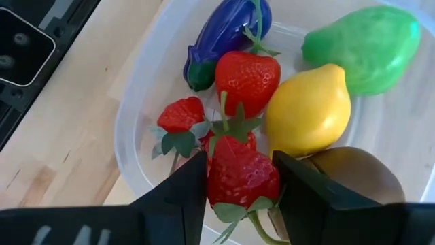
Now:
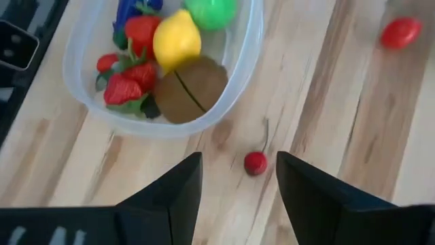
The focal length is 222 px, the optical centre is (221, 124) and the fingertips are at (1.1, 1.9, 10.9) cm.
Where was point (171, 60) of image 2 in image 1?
[305, 144]
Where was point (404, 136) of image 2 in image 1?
out of view
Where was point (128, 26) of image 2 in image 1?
[223, 66]
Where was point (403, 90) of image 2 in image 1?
out of view
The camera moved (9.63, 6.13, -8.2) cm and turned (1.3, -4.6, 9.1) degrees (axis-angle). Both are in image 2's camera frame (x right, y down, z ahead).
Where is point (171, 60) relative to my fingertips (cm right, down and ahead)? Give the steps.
Match in image 1: (305, 144)
Lens distortion: small
Corrected for the turn = (305, 144) rotated by (-1.3, 4.6, -9.1) degrees = (329, 134)
Parallax in x = 329 - 171 = 158 px
Pixels from centre = 329 - 221 = 108 px
Depth = (focal length × move right - pixels from centre × move ahead) / parallax = (222 × 9.63 - 108 × (-8.2)) / 158 = (2137.86 - (-885.6)) / 158 = 3023.46 / 158 = 19.1 cm
Right of the camera = (x - centre x) × depth / focal length = (171 - 221) × 19.1 / 222 = -4.3 cm
Down from the camera = (y - centre y) × depth / focal length = (60 - 124) × 19.1 / 222 = -5.5 cm
From the fingertips = (right, down, depth) - fingertips = (-4.3, -5.5, 19.1) - (1.1, 1.9, 10.9) = (-5.4, -7.4, 8.2) cm
Between the fingers? no
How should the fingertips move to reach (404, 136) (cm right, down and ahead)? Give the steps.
Match in image 1: out of view, so can't triangulate
Estimated depth ≈ 18.7 cm
Right of the camera ≈ 15.6 cm
Down from the camera ≈ 1.1 cm
From the fingertips = (right, down, depth) - fingertips = (15.6, 1.1, 18.7) - (1.1, 1.9, 10.9) = (14.5, -0.8, 7.8) cm
Between the fingers? no
